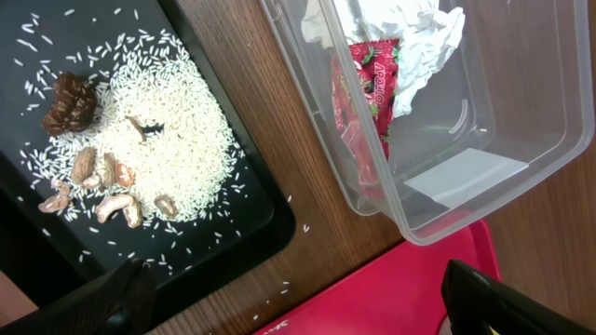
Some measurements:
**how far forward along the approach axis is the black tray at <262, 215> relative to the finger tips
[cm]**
16.3 centimetres

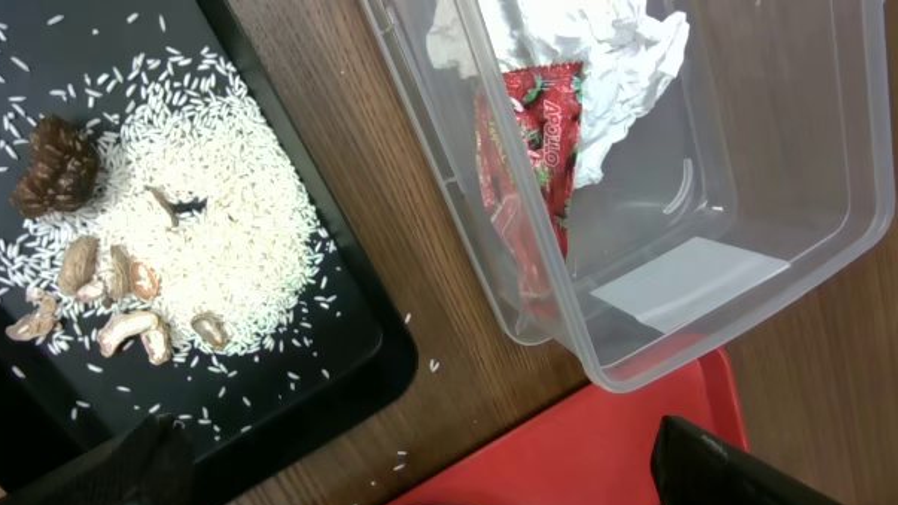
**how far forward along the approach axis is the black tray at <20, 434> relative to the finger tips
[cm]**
10.3 centimetres

